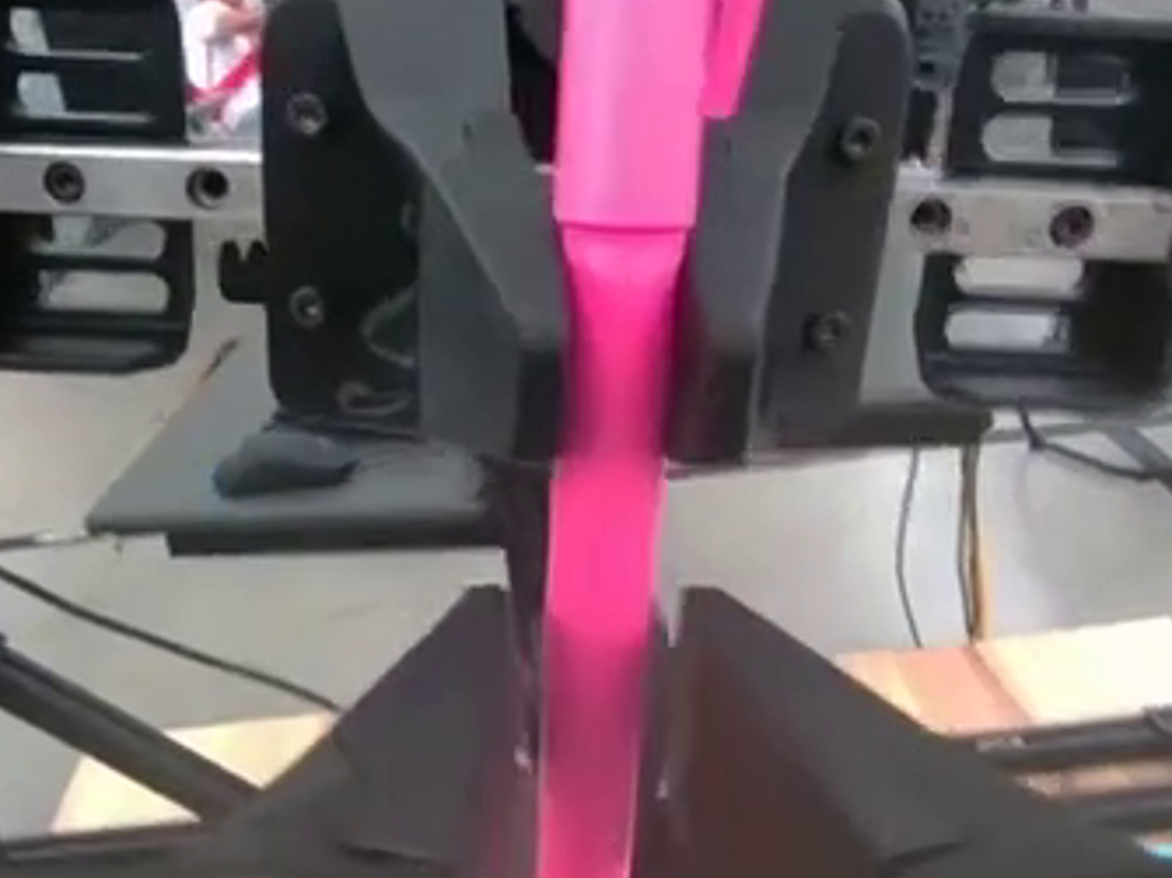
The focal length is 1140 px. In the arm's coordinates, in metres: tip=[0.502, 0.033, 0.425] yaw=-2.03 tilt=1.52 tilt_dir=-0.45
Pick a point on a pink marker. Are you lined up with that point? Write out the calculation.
Pink marker: pixel (613, 334)
Going straight down, the gripper lands at: (599, 636)
Gap right in the picture ≈ 0.004 m
Gap up in the picture ≈ -0.003 m
Picture right, in the arm's axes = (cos(yaw), sin(yaw)) = (cos(-2.03), sin(-2.03)) = (-0.443, -0.896)
Picture up, in the arm's axes = (-sin(yaw), cos(yaw)) = (0.896, -0.443)
Move = gap right × picture right + gap up × picture up = 0.004 × (-0.443, -0.896) + (-0.003) × (0.896, -0.443) = (-0.004, -0.002) m
Goal = tip + move = (0.502, 0.033) + (-0.004, -0.002) = (0.498, 0.031) m
Distance to move = √((-0.004)² + (-0.002)²) = 0.004 m
Lined up (within 0.02 m)? 0.004 < 0.02, so yes
